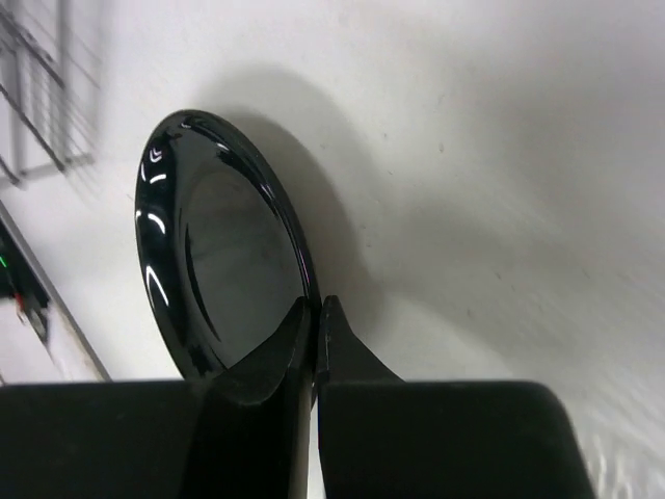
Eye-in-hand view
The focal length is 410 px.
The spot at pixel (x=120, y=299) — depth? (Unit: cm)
33.2 centimeters
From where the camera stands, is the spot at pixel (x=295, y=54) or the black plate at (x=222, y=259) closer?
The spot at pixel (x=295, y=54)
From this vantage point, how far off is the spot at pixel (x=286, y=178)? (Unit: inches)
7.0 inches
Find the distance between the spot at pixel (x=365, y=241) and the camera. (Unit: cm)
16.1 centimeters
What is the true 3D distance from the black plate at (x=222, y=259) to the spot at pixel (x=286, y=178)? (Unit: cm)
5.6 centimeters
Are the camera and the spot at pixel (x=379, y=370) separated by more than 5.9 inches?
No
